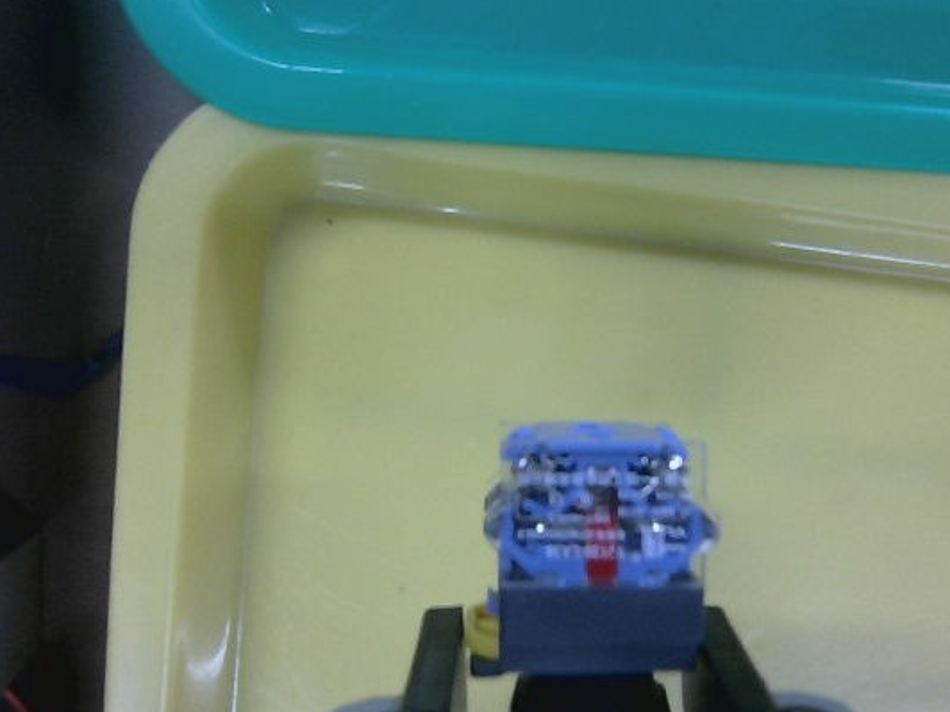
Question: What translation, sideways and vertical only, points the jaws at the yellow tray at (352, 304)?
1: left 5.2 cm and up 6.8 cm 2: right 5.2 cm and up 6.8 cm 3: left 5.2 cm and down 6.8 cm 4: right 5.2 cm and down 6.8 cm
Answer: 1: left 5.2 cm and up 6.8 cm

Question: Along the gripper's forward direction, how far do the fingertips have left to the yellow tray?
1: 5.4 cm 2: 2.6 cm 3: 3.8 cm
Answer: 1: 5.4 cm

